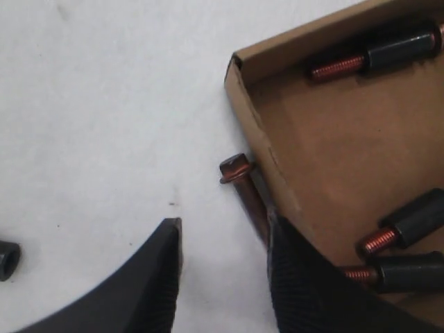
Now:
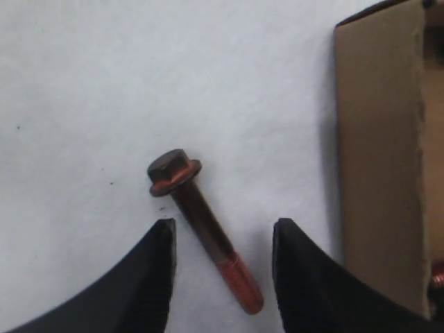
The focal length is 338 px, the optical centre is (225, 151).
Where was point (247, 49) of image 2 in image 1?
[200, 111]
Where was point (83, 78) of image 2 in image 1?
[95, 168]
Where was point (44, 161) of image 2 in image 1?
[83, 234]
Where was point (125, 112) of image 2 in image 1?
[129, 182]
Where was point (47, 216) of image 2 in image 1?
[95, 274]
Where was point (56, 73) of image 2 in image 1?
[76, 170]
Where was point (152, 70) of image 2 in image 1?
[139, 147]
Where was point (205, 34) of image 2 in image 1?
[168, 111]
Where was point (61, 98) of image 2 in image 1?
[84, 186]
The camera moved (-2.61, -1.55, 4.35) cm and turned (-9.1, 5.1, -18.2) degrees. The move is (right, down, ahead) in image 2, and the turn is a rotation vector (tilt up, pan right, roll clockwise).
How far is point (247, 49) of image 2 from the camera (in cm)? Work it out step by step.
Same point in image 1: (200, 111)
Lens distortion: small
Without the rotation = (200, 111) rotated by (9.1, -5.1, 18.2) degrees = (192, 44)
Disparity in x = 192 − 247 = -55 px
Pixels from centre = 192 − 225 = -33 px
Depth = (focal length × move right − pixels from centre × move ahead) / disparity = (338 × (-2.61) − (-33) × 4.35) / (-55) = (-882.18 − (-143.55)) / (-55) = -738.63 / (-55) = 13.4 cm
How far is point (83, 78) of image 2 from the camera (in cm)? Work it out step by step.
Same point in image 1: (95, 168)
Lens distortion: small
Without the rotation = (95, 168) rotated by (9.1, -5.1, 18.2) degrees = (67, 66)
Disparity in x = 67 − 83 = -16 px
Pixels from centre = 67 − 225 = -158 px
Depth = (focal length × move right − pixels from centre × move ahead) / disparity = (338 × (-2.61) − (-158) × 4.35) / (-16) = (-882.18 − (-687.3)) / (-16) = -194.88 / (-16) = 12.2 cm
